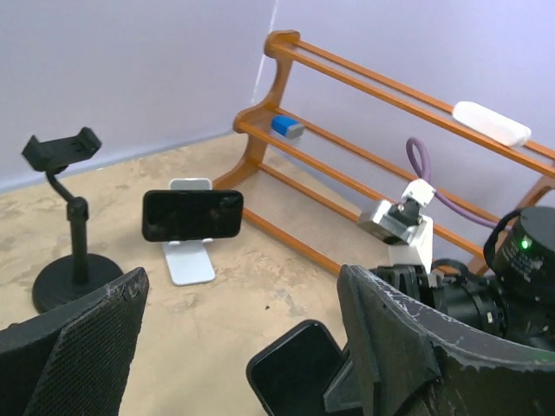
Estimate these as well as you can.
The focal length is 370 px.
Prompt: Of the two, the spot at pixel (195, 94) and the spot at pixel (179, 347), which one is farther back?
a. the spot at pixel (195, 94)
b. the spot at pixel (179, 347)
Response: a

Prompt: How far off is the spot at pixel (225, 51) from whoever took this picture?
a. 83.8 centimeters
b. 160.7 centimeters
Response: a

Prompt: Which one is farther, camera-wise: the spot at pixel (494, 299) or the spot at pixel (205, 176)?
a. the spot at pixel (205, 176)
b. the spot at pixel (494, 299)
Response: a

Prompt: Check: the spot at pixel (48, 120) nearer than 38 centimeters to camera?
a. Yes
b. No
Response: b

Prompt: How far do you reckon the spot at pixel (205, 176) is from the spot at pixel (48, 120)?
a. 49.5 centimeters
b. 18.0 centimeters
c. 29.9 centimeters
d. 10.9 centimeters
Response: c

